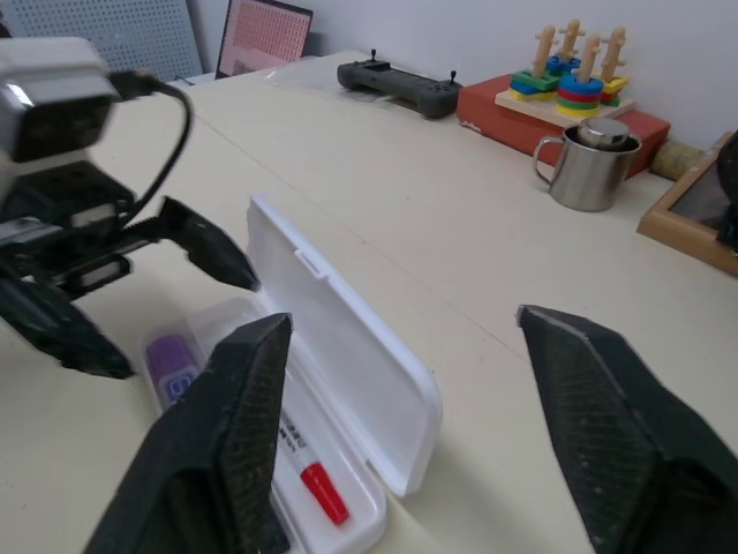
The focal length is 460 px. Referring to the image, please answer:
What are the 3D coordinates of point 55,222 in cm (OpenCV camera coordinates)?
(-14.0, -2.5, 20.4)

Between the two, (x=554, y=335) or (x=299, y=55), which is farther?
(x=299, y=55)

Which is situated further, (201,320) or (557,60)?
(557,60)

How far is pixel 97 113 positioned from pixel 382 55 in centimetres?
78.9

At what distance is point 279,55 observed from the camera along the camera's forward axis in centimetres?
105.1

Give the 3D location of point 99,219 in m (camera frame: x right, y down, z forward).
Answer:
(-0.129, -0.028, 0.220)

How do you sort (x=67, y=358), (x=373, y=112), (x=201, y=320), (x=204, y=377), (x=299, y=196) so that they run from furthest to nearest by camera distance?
(x=373, y=112)
(x=299, y=196)
(x=201, y=320)
(x=67, y=358)
(x=204, y=377)

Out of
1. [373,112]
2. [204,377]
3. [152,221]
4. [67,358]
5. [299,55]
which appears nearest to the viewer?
[204,377]

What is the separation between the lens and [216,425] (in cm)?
6.2

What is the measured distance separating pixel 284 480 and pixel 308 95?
2.092 ft

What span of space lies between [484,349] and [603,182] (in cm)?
25.5

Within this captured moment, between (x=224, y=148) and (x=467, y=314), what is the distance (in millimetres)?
394

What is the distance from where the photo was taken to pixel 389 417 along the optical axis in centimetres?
23.1

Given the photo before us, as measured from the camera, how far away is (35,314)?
17.9cm

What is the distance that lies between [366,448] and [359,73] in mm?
638

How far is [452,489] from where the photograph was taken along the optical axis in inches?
10.05

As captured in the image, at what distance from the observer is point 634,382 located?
0.067m

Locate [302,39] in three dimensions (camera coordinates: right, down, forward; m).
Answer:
(-0.134, -0.525, 0.995)

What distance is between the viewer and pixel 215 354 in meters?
0.078

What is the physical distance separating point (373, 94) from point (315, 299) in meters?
0.580

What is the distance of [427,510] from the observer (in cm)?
24.6

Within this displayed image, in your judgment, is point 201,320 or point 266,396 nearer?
point 266,396

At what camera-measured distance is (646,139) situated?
524mm
